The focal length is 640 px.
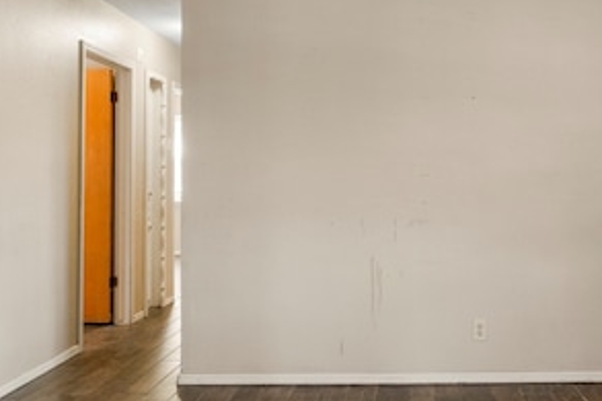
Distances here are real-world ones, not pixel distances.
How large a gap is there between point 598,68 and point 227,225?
241cm

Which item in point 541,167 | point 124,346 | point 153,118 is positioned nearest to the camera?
point 541,167

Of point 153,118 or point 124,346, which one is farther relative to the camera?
point 153,118

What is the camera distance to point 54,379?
415cm

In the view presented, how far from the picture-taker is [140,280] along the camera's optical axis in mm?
5844

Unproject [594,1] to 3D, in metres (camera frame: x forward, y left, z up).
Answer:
(3.54, -1.75, 1.19)

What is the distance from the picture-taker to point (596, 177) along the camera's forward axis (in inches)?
141

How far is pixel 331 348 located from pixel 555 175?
5.53ft

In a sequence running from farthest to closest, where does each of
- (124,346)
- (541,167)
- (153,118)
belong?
(153,118) > (124,346) > (541,167)

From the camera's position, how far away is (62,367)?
441cm

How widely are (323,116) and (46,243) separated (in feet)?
6.49

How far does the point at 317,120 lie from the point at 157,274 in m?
3.01

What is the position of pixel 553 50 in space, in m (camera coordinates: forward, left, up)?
(3.59, -1.51, 0.89)

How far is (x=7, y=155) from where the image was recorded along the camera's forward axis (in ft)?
12.9

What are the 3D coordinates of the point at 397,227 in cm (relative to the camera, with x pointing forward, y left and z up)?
(376, -59, -16)

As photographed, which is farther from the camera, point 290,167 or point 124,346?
point 124,346

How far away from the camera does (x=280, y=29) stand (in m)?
3.82

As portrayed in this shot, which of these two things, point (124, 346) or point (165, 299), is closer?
point (124, 346)

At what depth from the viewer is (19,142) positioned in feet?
13.3

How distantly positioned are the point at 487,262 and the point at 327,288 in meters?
0.97

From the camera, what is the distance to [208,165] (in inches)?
154

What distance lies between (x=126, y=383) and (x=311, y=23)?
2411mm

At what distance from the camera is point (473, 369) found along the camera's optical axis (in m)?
3.69
